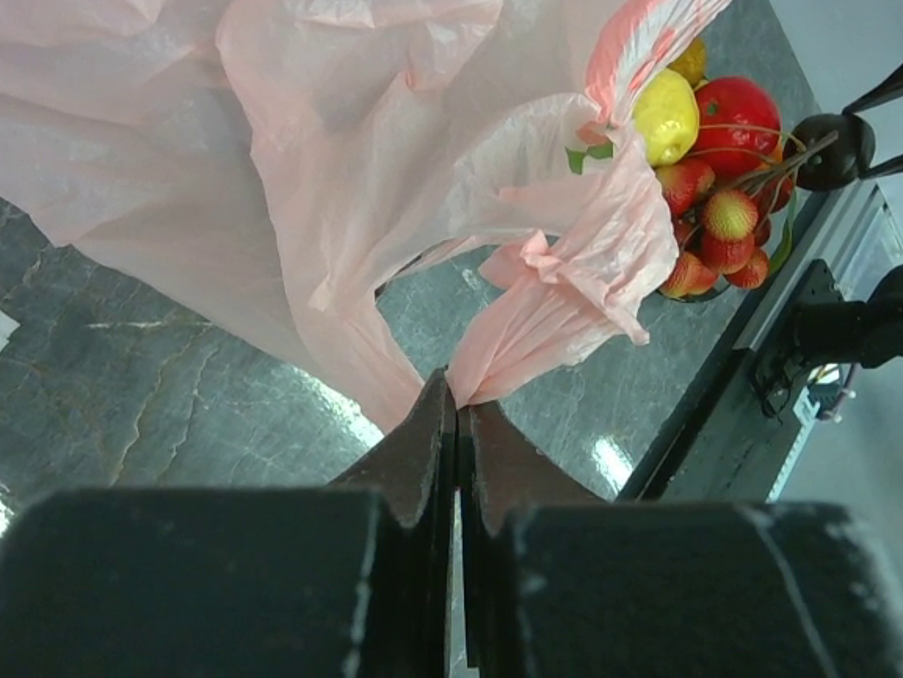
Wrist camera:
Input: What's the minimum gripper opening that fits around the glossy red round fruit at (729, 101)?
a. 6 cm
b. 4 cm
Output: a. 6 cm
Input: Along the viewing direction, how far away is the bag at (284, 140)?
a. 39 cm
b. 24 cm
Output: b. 24 cm
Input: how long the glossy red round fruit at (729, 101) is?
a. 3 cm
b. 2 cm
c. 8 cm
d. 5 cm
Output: c. 8 cm
